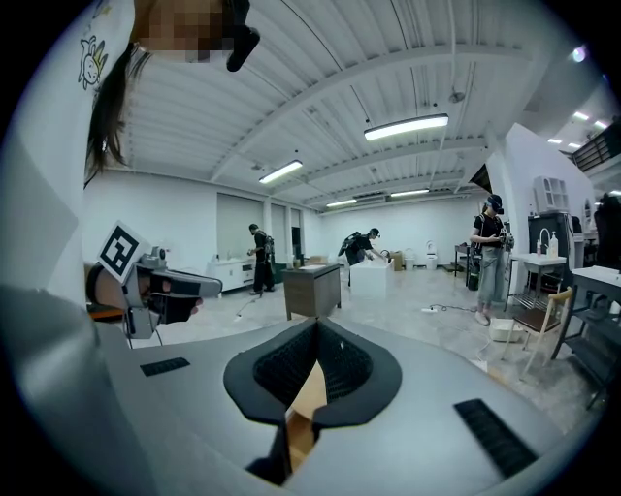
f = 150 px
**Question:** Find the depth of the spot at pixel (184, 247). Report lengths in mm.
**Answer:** Somewhere near 2581 mm.

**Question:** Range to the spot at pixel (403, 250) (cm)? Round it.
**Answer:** Somewhere near 505 cm.

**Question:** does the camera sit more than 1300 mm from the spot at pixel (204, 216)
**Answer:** yes

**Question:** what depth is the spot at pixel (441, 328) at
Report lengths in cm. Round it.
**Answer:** Somewhere near 128 cm.

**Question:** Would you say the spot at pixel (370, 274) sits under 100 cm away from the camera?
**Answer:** no

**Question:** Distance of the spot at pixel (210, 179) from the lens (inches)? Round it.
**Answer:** 114 in, roughly.

